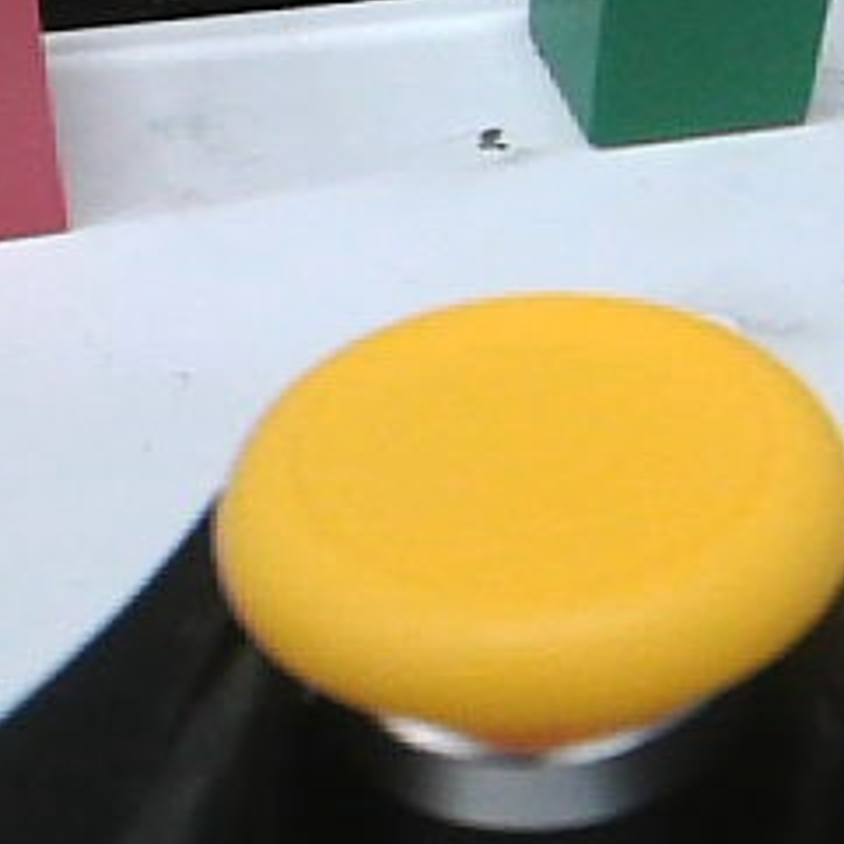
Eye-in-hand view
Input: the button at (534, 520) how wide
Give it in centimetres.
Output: 4 centimetres wide.
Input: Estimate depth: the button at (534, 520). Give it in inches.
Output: Its depth is about 4 inches.
